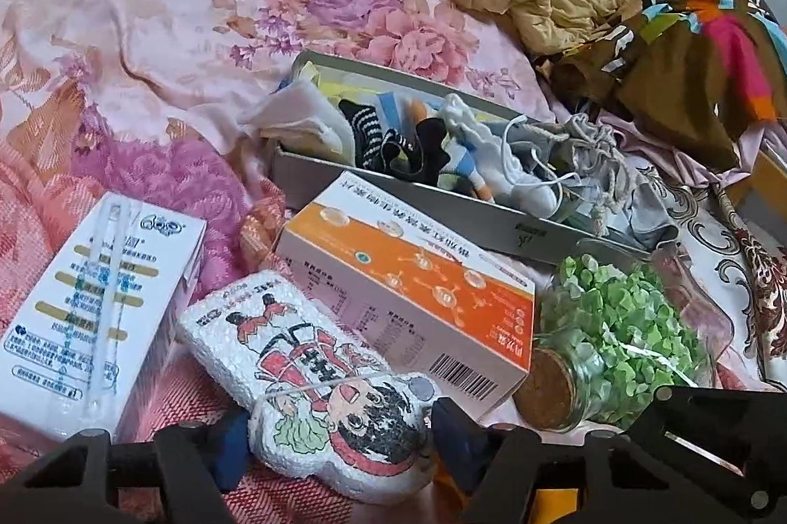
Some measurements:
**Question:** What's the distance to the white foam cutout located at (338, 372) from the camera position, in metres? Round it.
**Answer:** 0.14 m

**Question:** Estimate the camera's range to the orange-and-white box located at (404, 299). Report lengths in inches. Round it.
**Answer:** 7 in

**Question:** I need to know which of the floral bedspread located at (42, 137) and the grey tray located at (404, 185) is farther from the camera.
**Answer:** the grey tray

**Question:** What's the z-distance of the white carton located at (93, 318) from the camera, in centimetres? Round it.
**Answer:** 14 cm

